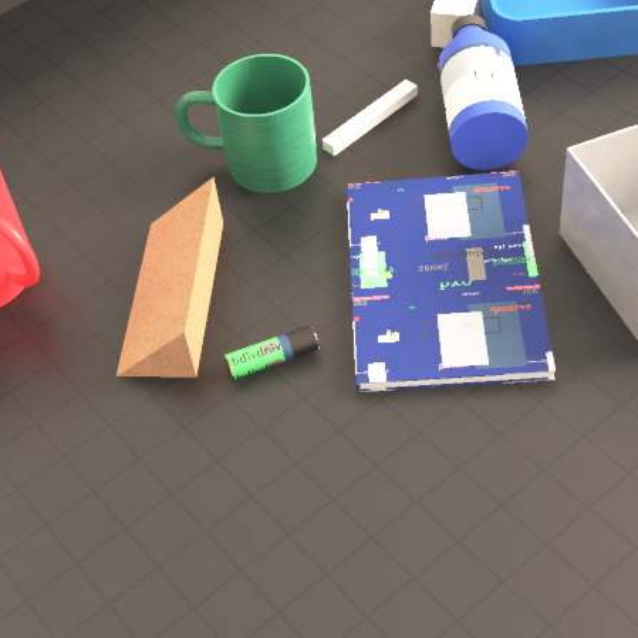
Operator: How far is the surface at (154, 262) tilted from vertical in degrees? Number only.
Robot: 49
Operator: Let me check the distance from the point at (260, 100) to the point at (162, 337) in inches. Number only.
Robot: 9.9
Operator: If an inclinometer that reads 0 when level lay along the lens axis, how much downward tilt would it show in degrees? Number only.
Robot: 50
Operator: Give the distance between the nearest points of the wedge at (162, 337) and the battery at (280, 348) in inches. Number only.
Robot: 0.8
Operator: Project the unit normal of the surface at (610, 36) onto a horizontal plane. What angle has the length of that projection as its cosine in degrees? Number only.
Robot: 0
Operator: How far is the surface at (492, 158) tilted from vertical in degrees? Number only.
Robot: 0
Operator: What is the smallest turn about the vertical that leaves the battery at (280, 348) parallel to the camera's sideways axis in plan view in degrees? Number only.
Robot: 21
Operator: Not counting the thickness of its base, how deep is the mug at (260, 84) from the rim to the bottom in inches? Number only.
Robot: 3.1
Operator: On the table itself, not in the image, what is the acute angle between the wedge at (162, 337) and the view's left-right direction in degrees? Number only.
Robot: 86
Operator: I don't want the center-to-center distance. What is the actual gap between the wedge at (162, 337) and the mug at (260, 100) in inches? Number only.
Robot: 1.6
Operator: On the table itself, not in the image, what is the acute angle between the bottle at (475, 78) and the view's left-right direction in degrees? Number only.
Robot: 88
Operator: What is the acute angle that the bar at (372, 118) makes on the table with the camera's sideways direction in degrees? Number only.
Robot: 44
